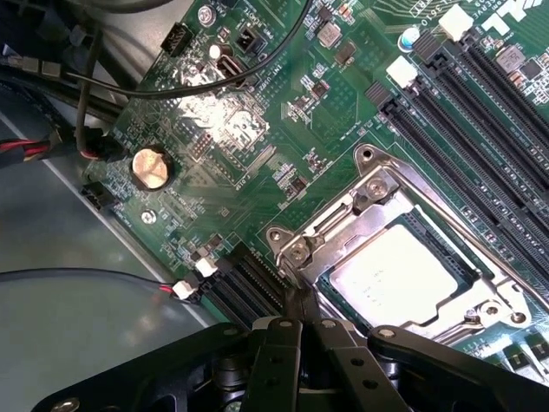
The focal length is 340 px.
How far is the surface at column 277, row 35 away from the coin battery @ column 152, row 166?
Answer:
Around 85 mm.
Out of the coin battery @ column 152, row 166 and the surface at column 234, row 395, which is closer in?
Answer:
The surface at column 234, row 395.
how far away is the cpu @ column 390, row 275 from the camera in this shot
Answer:
Around 148 mm.
Straight-line distance, the cpu @ column 390, row 275 to the surface at column 234, row 395?
Answer:
Around 82 mm.
Range to the surface at column 507, row 359?
Answer:
Around 152 mm.
how far away is the surface at column 526, row 349 from the surface at column 94, row 147
Answer:
Around 215 mm.
Please tell me whether the surface at column 166, row 362 or the surface at column 333, row 180 is farther from the camera.
Answer:
The surface at column 333, row 180.
Depth estimate for the surface at column 277, row 35, please.
Answer:
Around 140 mm.
